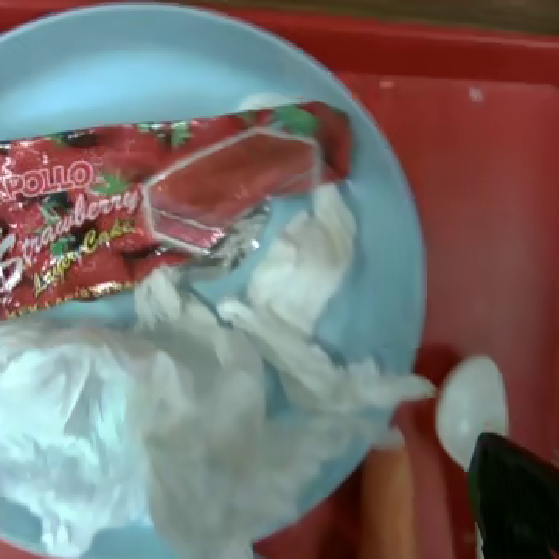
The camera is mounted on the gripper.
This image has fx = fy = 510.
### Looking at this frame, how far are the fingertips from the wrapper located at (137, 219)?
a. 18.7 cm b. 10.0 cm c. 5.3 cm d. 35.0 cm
b.

